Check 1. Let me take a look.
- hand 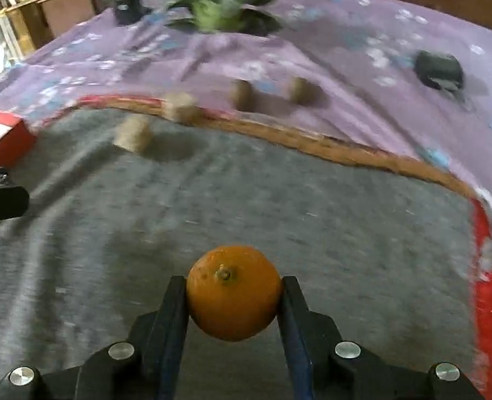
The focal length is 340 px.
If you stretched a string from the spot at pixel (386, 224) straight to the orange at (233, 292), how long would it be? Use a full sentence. Measured in 3D, the distance from the spot at pixel (386, 224) to the orange at (233, 292) is 0.121 metres.
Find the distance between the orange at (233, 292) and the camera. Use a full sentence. From where the picture was taken, the orange at (233, 292) is about 0.103 metres away.
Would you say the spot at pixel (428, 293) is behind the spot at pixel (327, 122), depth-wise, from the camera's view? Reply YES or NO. NO
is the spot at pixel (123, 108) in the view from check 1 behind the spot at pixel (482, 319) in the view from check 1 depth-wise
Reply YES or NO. YES
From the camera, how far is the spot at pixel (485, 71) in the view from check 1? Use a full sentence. The spot at pixel (485, 71) in the view from check 1 appears at a camera distance of 0.320 metres.
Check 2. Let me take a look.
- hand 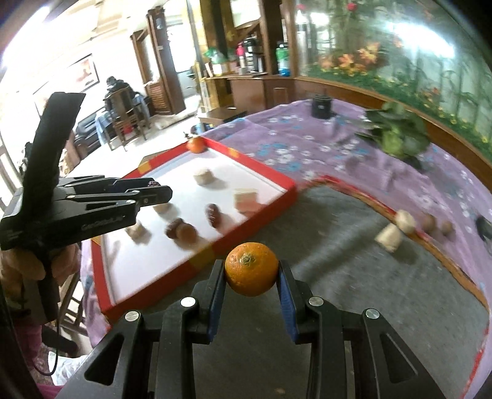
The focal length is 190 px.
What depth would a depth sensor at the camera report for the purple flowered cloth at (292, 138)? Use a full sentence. From the lens, the purple flowered cloth at (292, 138) is about 0.368 metres away.
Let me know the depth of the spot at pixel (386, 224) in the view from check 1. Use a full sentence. From where the picture was taken, the spot at pixel (386, 224) in the view from check 1 is about 0.187 metres away.
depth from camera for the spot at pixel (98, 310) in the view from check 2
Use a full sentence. From where the picture was taken, the spot at pixel (98, 310) in the view from check 2 is about 0.154 metres away.
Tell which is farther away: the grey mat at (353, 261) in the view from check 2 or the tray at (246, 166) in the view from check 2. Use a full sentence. Seen from the camera, of the grey mat at (353, 261) in the view from check 2 and the tray at (246, 166) in the view from check 2 the further one is the tray.
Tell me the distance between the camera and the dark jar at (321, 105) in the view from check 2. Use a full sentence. Seen from the camera, the dark jar at (321, 105) in the view from check 2 lies at a depth of 0.412 metres.
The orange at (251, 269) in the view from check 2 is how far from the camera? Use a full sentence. Seen from the camera, the orange at (251, 269) in the view from check 2 lies at a depth of 0.103 metres.
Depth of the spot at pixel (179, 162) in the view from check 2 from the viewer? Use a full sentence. From where the picture was taken, the spot at pixel (179, 162) in the view from check 2 is about 0.346 metres away.
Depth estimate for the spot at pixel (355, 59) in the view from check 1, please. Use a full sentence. The camera depth at the spot at pixel (355, 59) in the view from check 1 is 0.339 metres.
